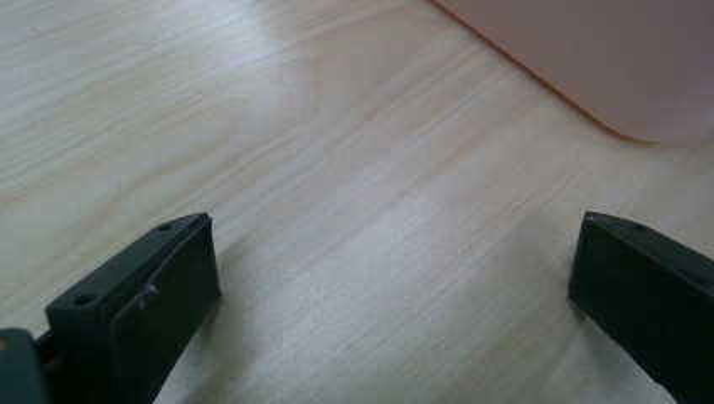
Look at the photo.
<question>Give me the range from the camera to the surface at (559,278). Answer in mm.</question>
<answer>About 96 mm from the camera.</answer>
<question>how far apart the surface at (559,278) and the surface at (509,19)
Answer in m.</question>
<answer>Roughly 0.086 m.</answer>
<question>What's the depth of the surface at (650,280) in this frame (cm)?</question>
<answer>The depth is 6.5 cm.</answer>
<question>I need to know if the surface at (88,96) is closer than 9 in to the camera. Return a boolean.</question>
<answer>true</answer>
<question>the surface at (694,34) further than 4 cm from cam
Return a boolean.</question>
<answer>true</answer>
